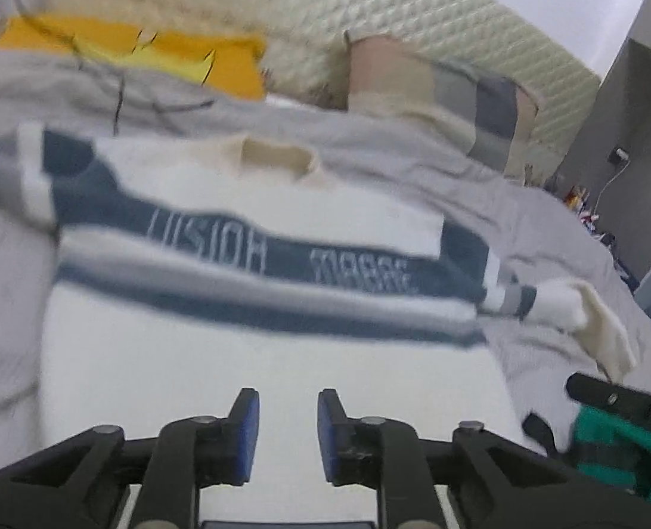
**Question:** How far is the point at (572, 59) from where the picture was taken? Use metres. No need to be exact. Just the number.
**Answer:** 1.30

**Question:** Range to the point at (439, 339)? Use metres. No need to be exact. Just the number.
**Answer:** 0.50

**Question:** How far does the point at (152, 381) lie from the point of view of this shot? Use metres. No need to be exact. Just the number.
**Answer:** 0.31

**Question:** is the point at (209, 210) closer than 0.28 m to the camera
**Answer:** No

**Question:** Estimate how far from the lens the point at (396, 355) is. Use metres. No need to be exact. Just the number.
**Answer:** 0.45

